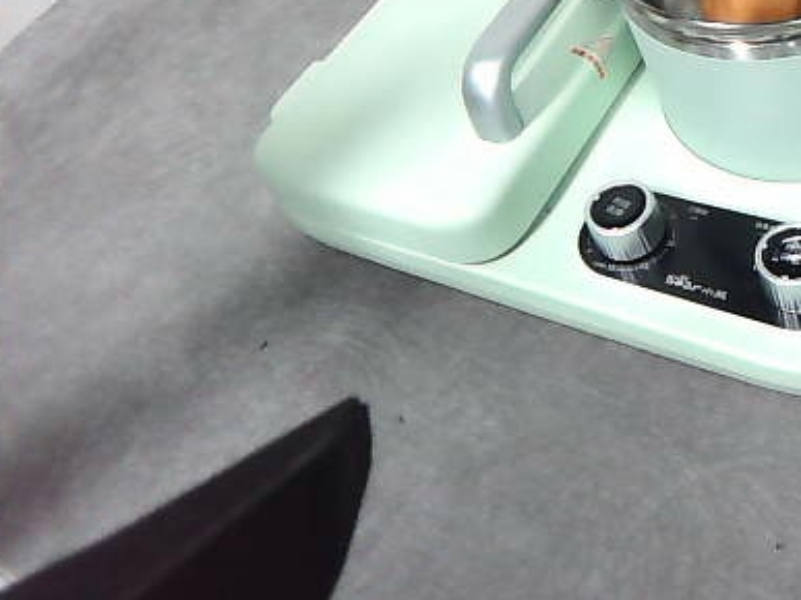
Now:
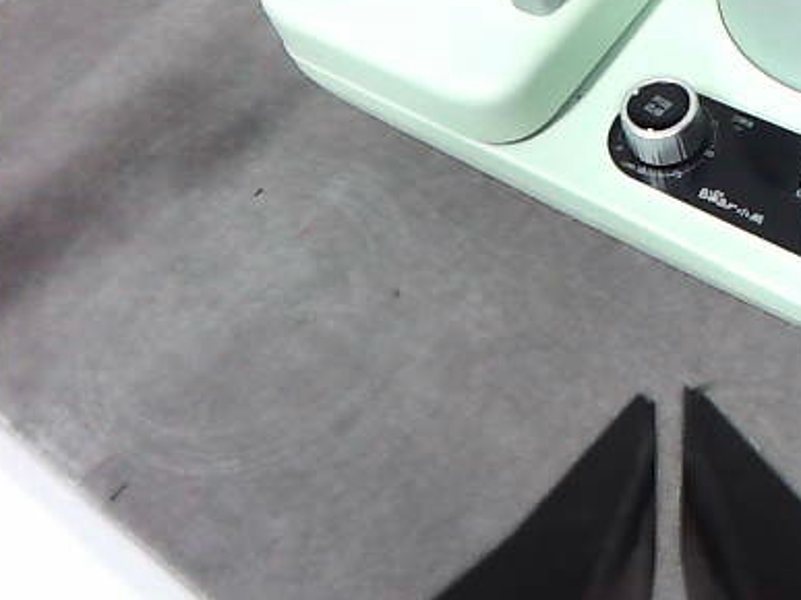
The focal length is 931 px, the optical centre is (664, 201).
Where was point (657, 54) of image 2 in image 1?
[612, 162]
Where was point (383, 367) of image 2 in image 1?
[395, 490]
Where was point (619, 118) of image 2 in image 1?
[586, 224]
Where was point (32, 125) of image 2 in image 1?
[48, 314]
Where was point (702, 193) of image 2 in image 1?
[669, 279]
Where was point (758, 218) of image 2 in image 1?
[722, 294]
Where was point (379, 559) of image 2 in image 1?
out of view
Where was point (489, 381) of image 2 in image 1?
[496, 489]
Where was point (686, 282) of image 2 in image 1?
[669, 368]
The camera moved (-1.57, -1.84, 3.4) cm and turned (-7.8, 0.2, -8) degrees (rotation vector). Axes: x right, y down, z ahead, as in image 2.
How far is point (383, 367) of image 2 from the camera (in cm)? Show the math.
Match in image 1: (395, 490)
Lens distortion: small
With the camera's turn undone = (395, 490) rotated by (7.8, -0.2, 8) degrees = (372, 318)
Parallax in y = 318 - 367 = -49 px
Pixels from centre = 318 - 201 = 117 px
Depth = (focal length * move down - pixels from centre * move ahead) / parallax = (931 * (-1.84) - 117 * 3.4) / (-49) = (-1713.04 - 397.8) / (-49) = -2110.84 / (-49) = 43.1 cm
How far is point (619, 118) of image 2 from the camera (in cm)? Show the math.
Match in image 1: (586, 224)
Lens distortion: small
With the camera's turn undone = (586, 224) rotated by (7.8, -0.2, 8) degrees = (589, 86)
Parallax in y = 86 - 118 = -32 px
Pixels from centre = 86 - 201 = -115 px
Depth = (focal length * move down - pixels from centre * move ahead) / parallax = (931 * (-1.84) - (-115) * 3.4) / (-32) = (-1713.04 - (-391)) / (-32) = -1322.04 / (-32) = 41.3 cm
